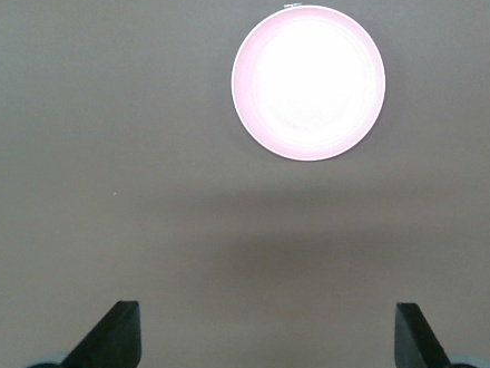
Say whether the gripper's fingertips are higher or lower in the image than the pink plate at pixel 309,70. lower
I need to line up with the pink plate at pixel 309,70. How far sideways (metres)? 0.026 metres right
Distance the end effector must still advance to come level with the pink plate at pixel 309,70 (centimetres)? about 42.1 centimetres
